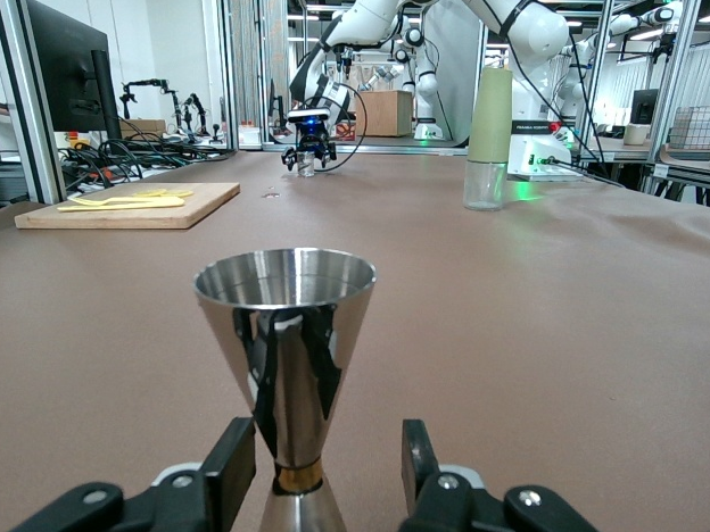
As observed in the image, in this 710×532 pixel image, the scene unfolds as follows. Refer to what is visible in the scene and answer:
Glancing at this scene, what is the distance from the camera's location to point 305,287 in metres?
0.141

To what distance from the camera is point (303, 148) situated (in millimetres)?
1180

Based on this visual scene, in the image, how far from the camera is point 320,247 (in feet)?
1.796

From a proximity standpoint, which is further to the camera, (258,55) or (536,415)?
(258,55)

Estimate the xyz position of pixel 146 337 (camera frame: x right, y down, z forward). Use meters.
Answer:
(-0.153, 0.052, 0.321)

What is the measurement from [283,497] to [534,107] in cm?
119.1

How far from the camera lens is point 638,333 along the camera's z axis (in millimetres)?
335

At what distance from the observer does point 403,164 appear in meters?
1.550

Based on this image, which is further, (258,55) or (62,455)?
(258,55)

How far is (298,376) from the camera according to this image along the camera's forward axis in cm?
11.0

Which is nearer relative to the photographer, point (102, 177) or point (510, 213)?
point (510, 213)

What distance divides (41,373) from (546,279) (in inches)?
17.12

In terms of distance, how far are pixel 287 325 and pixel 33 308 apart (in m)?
0.364

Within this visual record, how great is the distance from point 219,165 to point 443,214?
0.933 metres

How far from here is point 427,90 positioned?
2947mm

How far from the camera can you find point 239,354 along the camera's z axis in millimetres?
109

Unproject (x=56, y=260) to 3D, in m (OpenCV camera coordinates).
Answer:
(-0.330, -0.006, 0.484)
